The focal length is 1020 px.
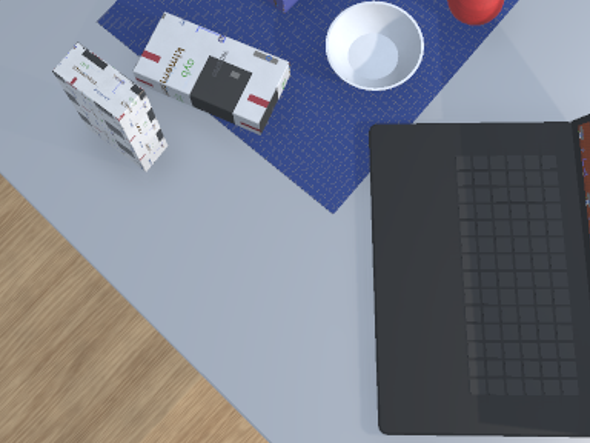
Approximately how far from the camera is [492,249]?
1.139 meters

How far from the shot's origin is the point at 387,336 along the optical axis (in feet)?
3.668

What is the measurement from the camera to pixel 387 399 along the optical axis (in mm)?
1102

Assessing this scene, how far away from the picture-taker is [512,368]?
3.632 ft

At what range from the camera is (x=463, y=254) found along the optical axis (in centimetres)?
113.9

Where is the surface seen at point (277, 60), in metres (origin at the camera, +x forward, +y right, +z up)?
(1.170, -0.020, 0.186)

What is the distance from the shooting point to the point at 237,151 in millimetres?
1186

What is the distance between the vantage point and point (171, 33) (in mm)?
1181

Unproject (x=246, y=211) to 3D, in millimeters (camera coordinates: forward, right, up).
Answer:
(1168, -56, 12)

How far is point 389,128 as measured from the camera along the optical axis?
117.6cm

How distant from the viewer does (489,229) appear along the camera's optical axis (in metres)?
1.144

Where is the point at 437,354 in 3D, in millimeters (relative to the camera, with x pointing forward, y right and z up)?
(1113, 151, -140)
